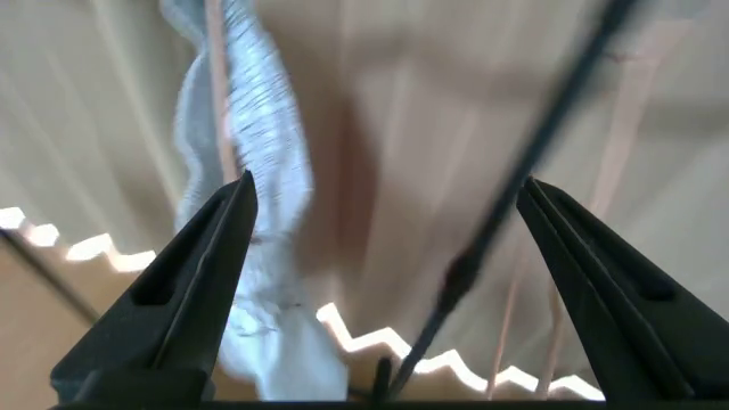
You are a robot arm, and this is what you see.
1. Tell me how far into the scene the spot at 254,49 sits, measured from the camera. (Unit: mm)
264 mm
